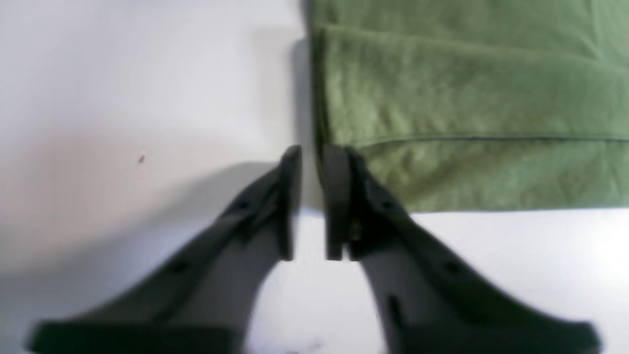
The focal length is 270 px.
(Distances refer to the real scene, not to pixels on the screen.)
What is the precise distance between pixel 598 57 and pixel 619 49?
0.064 feet

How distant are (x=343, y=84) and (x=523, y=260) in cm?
13.5

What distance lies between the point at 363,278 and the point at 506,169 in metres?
0.096

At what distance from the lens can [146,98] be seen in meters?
0.127

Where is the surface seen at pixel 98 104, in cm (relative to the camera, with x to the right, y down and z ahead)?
(-10.5, -3.6, 12.5)

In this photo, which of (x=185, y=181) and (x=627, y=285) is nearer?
(x=185, y=181)

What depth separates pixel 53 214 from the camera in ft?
0.397

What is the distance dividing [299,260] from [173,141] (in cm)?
8.4

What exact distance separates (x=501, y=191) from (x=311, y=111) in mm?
109

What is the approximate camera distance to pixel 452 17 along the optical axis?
147mm

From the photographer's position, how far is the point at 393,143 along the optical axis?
129 millimetres

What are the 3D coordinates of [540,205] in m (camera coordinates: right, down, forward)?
(0.122, 0.014, 0.146)

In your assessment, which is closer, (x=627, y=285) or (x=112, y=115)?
(x=112, y=115)

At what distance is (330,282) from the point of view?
5.24 inches

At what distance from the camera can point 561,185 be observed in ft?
0.486

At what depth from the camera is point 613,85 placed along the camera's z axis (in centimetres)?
15.5

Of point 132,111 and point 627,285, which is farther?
point 627,285

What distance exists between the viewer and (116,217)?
0.406 feet

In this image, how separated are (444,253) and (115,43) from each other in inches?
6.51

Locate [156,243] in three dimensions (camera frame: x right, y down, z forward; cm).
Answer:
(-7.7, 3.0, 12.5)

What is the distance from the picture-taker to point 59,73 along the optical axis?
4.86 inches
